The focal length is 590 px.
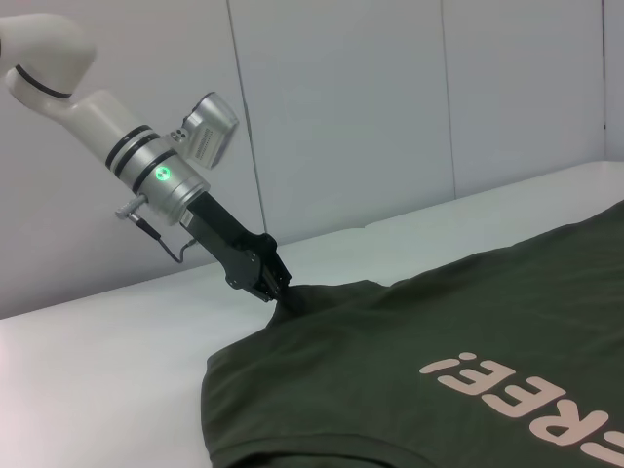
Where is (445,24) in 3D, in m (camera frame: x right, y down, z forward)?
(0.224, -0.371, 1.050)

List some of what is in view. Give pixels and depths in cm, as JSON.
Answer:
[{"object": "shirt", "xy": [439, 361], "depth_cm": 47.7}]

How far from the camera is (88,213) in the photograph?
0.836m

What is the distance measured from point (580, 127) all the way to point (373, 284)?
76.4 centimetres

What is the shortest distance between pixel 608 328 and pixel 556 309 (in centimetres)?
5.7

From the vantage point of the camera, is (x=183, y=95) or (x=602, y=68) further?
(x=602, y=68)

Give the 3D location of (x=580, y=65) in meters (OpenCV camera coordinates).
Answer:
(0.522, -0.337, 1.186)

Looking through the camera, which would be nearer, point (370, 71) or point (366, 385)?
point (366, 385)

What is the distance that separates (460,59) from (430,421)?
83.1cm

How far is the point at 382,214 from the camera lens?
1.053m

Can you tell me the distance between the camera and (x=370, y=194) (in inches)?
40.79

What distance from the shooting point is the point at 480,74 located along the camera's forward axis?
1099 mm

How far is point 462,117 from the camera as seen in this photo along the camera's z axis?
1.098 metres

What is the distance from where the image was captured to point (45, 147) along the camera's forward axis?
2.627 feet

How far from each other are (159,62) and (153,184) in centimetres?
34.9

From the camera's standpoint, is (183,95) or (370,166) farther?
(370,166)

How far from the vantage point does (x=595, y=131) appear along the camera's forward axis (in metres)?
1.232

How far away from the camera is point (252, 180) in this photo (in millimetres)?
935
